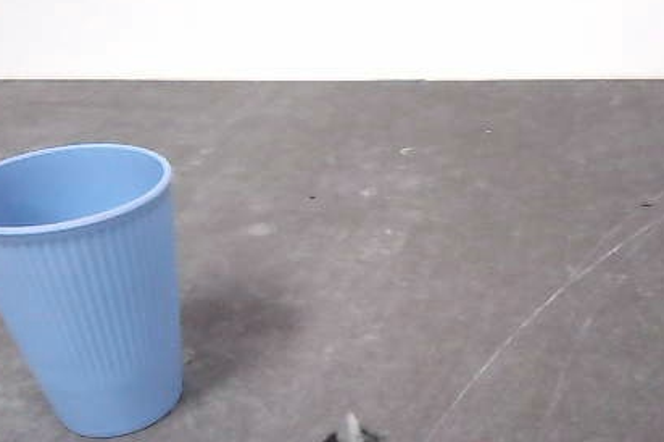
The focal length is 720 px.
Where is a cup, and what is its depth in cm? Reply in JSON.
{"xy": [65, 228], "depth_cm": 24.8}
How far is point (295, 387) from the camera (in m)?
0.34
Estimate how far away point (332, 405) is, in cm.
32.7
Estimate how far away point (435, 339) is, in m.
0.36
